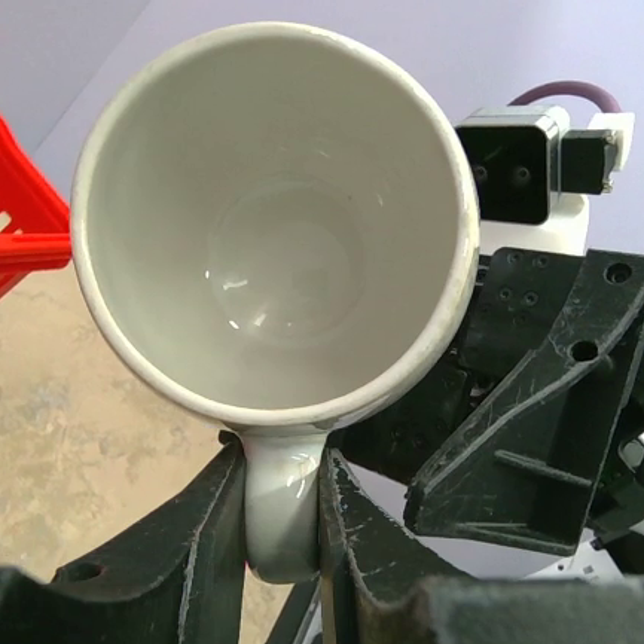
Prompt: With the gripper fingers opening to 7 inches, is the white mug narrow enough to fit between them? Write 1 for yes and 0 for no.
Response: 1

Prompt: Relative to the photo, should the handle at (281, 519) be pushed down or up so it arrives at the white mug?
Response: up

